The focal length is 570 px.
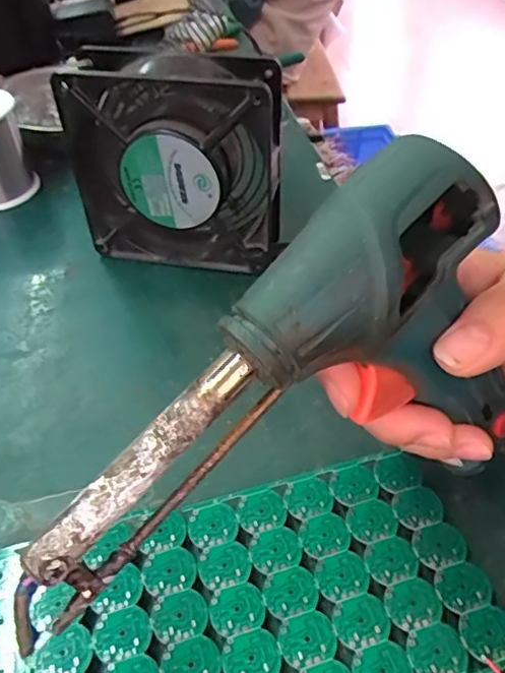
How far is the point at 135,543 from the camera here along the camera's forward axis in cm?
16.9

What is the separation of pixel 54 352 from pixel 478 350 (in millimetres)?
233

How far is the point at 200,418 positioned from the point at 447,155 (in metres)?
0.10

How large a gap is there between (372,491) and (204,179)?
195 millimetres

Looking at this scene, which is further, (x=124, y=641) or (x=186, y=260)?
(x=186, y=260)

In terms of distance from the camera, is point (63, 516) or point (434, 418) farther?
point (434, 418)

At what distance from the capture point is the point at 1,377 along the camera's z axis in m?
0.31

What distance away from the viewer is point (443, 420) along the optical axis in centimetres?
20.9

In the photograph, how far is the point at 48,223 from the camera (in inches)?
16.87

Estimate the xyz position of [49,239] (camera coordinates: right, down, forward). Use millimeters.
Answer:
(-146, -69, 416)

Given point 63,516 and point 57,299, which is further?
point 57,299

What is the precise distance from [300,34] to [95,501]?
1341 millimetres

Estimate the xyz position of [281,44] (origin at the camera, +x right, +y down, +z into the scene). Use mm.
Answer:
(64, -635, 1280)

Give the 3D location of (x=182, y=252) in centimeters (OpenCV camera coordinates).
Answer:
(-4.8, -5.7, 39.5)

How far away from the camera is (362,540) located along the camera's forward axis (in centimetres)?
23.6

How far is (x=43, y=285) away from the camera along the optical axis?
37.3cm

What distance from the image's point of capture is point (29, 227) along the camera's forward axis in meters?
0.43

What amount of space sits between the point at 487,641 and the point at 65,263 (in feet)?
1.06

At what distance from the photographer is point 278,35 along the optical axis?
1.27 metres

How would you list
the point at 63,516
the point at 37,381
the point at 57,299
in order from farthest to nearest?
the point at 57,299
the point at 37,381
the point at 63,516

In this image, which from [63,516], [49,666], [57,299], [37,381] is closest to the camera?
[63,516]

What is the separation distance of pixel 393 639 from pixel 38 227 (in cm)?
36.1

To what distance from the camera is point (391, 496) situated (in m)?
0.25
